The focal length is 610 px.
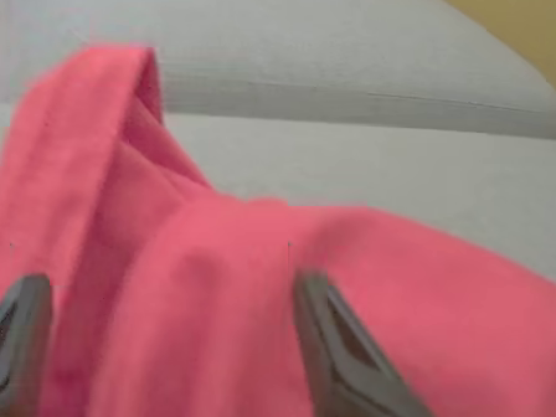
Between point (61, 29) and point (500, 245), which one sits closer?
point (500, 245)

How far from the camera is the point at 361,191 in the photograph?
0.309 m

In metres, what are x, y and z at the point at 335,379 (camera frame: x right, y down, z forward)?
(0.008, 0.024, 0.085)

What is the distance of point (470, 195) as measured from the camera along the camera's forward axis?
33.9cm

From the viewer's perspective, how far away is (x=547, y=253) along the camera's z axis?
0.307 meters

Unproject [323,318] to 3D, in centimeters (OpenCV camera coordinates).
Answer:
(0.7, 1.7, 9.6)

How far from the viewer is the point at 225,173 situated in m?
0.289

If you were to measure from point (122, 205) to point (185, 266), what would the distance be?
2.2 centimetres

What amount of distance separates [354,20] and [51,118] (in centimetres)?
54.3

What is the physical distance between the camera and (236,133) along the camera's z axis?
33.6 centimetres

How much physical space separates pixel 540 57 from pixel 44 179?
30.92 inches

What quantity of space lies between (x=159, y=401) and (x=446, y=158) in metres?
0.303

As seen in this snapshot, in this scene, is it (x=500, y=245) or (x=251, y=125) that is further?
(x=251, y=125)

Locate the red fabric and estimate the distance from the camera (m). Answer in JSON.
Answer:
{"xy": [245, 415], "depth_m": 0.111}

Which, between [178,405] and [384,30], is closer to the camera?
[178,405]

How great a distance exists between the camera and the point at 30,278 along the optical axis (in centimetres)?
9.8

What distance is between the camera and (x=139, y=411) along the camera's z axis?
0.361 ft

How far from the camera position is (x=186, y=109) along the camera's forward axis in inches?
19.56
